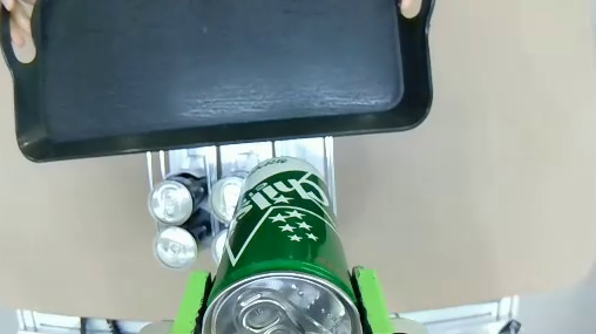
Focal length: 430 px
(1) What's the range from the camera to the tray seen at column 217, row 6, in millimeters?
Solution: 370 millimeters, roughly.
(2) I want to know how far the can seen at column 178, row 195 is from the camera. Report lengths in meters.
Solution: About 0.466 meters from the camera.
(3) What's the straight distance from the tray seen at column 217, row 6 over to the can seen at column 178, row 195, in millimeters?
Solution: ~212 millimeters
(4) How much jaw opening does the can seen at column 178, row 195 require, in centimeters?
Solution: Approximately 5.0 centimeters.
